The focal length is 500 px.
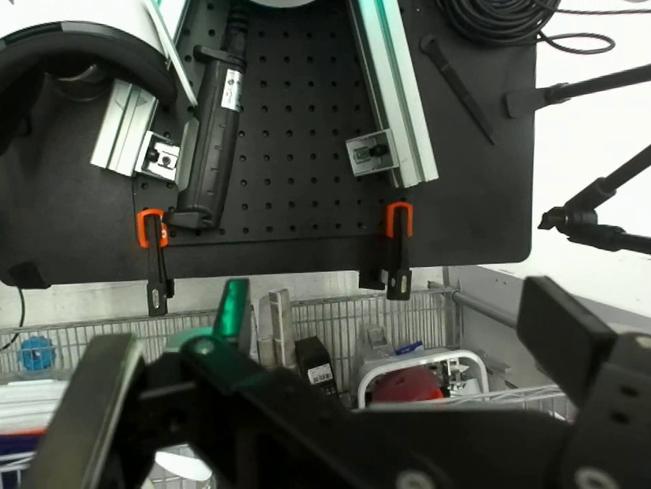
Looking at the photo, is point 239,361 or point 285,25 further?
point 285,25

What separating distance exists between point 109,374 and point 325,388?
3.501 feet

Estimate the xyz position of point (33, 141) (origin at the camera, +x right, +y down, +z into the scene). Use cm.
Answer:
(-29.5, -10.4, 48.8)

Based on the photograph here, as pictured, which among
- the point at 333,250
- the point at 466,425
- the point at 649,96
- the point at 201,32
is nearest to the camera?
the point at 466,425

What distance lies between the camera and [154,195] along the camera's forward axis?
0.505 m

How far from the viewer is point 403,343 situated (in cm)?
130.2

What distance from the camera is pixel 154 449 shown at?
111 mm

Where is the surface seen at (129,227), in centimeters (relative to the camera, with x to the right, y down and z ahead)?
(-20.6, -1.8, 51.1)

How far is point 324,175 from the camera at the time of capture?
538 millimetres

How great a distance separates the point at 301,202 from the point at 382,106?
0.129 m

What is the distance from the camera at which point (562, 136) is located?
1451mm

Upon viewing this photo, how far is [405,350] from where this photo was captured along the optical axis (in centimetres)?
126.2

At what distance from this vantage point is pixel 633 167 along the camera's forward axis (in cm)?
47.2

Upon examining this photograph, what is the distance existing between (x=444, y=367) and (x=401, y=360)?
0.099 metres

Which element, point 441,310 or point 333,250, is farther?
point 441,310

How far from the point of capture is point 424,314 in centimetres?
130.5

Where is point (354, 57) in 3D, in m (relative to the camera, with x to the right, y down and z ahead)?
(0.030, -0.199, 0.533)

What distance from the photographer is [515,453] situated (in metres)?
0.088

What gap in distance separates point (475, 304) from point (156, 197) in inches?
35.02

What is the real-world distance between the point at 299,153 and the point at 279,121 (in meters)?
0.039

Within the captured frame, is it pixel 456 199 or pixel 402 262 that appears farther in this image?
pixel 456 199

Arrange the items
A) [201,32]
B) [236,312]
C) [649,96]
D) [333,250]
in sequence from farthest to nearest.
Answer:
1. [649,96]
2. [333,250]
3. [201,32]
4. [236,312]

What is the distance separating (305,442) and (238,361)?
0.034 m
